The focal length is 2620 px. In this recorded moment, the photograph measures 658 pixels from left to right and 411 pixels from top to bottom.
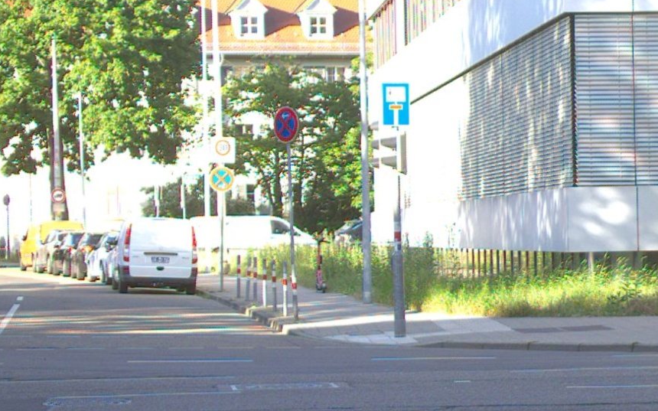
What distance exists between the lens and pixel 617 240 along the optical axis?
4675cm

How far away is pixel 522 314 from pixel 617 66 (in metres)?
7.60

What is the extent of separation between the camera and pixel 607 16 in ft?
154

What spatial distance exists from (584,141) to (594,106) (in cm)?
126

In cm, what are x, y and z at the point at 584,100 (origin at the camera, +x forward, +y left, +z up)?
(4836, -471, 192)

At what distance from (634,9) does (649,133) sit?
2.23 metres

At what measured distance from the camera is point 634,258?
47.5 meters

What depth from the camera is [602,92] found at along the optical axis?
4686cm

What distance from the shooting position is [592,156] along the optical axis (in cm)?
4738

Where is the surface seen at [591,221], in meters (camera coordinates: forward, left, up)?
(46.64, -4.69, -0.28)

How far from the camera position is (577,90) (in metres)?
49.1

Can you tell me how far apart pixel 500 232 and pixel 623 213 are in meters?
14.0

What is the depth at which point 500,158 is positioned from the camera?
202 ft

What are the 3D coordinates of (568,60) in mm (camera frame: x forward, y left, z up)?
(50408, -4604, 2772)

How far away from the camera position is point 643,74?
46.9m

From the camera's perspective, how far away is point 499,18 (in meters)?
60.4

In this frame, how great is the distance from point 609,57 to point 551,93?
19.4ft
